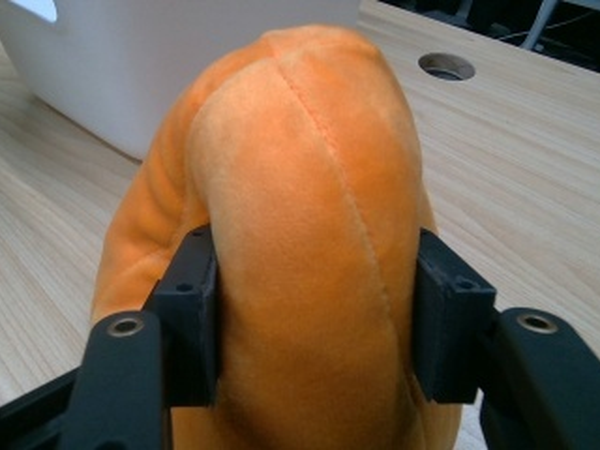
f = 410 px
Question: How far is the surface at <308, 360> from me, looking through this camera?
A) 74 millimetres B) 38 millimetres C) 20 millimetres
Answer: A

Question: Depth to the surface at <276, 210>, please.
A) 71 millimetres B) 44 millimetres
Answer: A

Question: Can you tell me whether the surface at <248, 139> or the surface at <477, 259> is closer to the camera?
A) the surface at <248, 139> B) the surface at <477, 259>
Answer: A

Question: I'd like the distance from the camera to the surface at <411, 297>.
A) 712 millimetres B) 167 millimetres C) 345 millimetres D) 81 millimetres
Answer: D

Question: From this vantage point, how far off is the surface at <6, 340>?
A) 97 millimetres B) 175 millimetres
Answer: B

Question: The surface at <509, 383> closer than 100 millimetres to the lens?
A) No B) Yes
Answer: B

